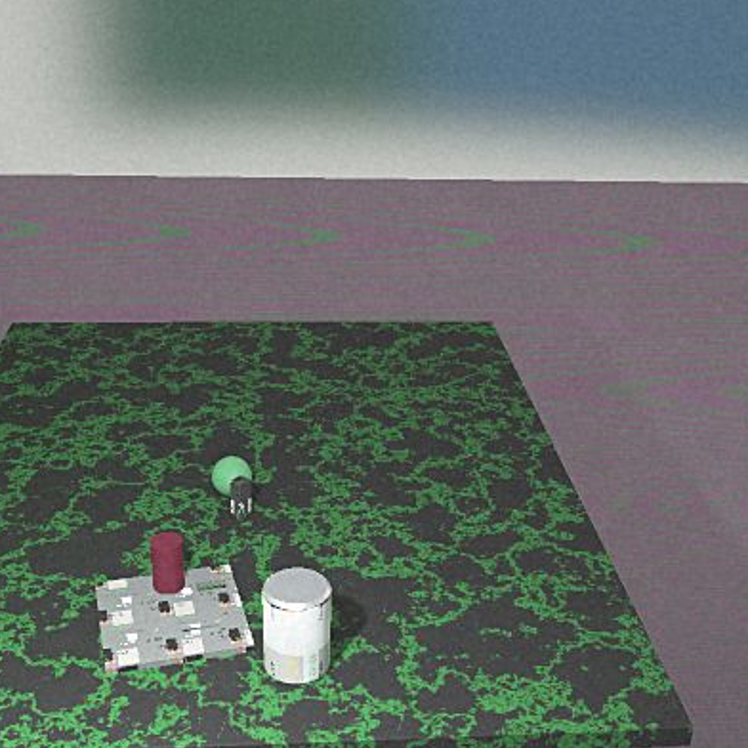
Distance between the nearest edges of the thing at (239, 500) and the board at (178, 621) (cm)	11.2
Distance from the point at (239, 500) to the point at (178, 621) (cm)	23.8
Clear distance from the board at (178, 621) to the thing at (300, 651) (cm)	1.8
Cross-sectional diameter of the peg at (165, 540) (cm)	3.9
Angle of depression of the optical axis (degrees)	25
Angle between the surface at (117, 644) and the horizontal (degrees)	0
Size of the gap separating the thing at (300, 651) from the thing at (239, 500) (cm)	27.1
